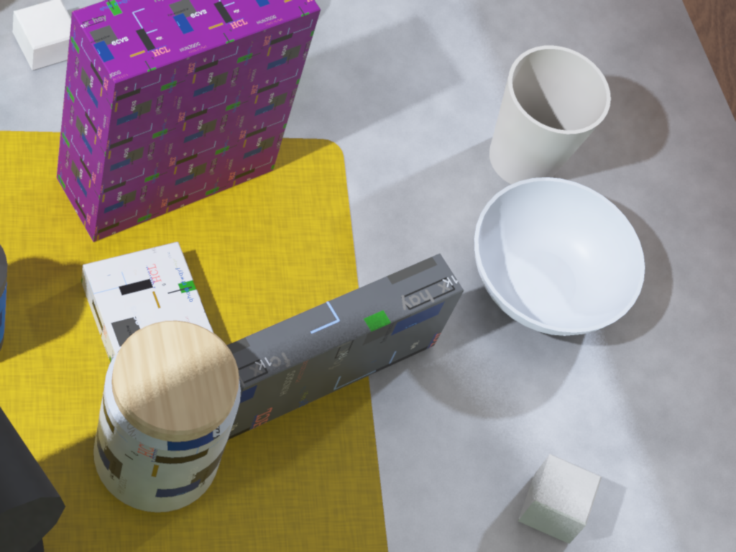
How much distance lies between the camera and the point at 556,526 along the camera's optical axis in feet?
4.057

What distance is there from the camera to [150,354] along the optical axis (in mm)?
1106

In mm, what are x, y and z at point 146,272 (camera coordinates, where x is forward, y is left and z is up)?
(1257, 162, 3)

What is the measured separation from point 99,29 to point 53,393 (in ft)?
0.883

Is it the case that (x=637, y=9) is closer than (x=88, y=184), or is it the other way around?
(x=88, y=184)

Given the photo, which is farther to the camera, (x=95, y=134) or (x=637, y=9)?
(x=637, y=9)

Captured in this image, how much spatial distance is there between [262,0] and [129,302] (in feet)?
0.795

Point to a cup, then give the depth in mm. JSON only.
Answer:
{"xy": [553, 103], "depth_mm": 1389}

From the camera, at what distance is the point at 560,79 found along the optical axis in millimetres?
1368

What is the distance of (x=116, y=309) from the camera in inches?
48.73

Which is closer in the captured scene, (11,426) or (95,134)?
(11,426)

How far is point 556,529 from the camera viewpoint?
1.240m

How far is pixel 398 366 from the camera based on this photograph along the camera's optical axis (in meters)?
1.295

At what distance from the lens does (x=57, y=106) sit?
4.405 feet

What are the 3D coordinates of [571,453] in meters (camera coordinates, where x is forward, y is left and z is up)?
(1.289, -0.153, -0.134)

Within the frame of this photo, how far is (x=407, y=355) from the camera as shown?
129.2 centimetres

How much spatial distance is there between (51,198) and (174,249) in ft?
0.356

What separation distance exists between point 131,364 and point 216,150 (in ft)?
0.753
